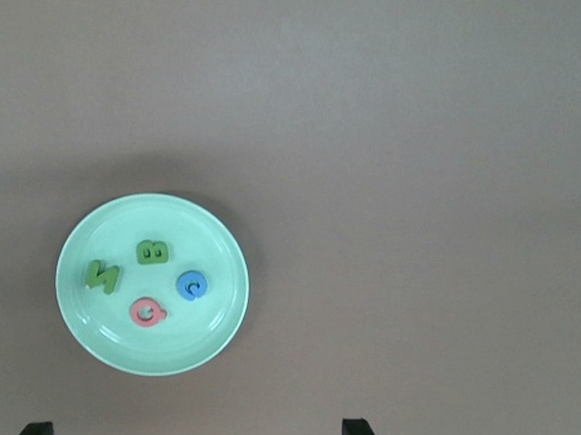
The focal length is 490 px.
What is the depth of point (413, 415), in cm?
58.3
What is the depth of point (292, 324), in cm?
54.6
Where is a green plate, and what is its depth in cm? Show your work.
Pixel: (154, 282)
Edge pixels: (55, 284), (248, 284)
Apparent size = 248 - 55 = 193 px
Real size ≈ 19.8 cm
Distance from the camera = focal length × real size / apparent size = 490 × 19.8 / 193 = 50.3 cm
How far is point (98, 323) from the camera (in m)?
0.525
